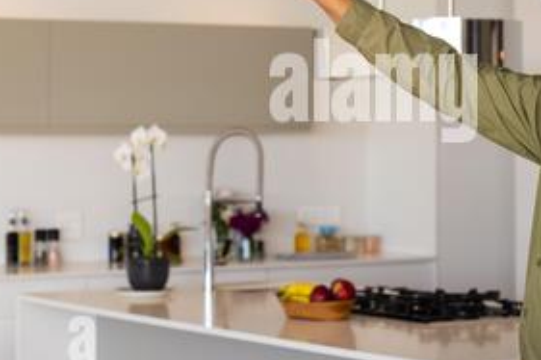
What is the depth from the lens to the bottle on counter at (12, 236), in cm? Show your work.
Edges: (12, 213), (12, 268)
Real size parallel to the image plane ≈ 23.1 cm
Apparent size = 268 − 213 = 55 px
Focal length ≈ 1660 px
Distance = focal length × real size / apparent size = 1660 × 23.1 / 55 = 697.2 cm
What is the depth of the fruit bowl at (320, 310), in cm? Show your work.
Edges: (283, 310), (351, 310)
Real size parallel to the image plane ≈ 19.8 cm
Apparent size = 351 − 283 = 68 px
Distance = focal length × real size / apparent size = 1660 × 19.8 / 68 = 483.4 cm
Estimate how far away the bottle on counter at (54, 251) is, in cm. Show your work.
Edges: (54, 227), (54, 269)
Real size parallel to the image plane ≈ 17.6 cm
Apparent size = 269 − 227 = 42 px
Distance = focal length × real size / apparent size = 1660 × 17.6 / 42 = 695.6 cm
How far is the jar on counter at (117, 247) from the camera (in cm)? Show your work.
Edges: (116, 231), (116, 268)
Real size parallel to the image plane ≈ 16.0 cm
Apparent size = 268 − 231 = 37 px
Distance = focal length × real size / apparent size = 1660 × 16.0 / 37 = 717.8 cm
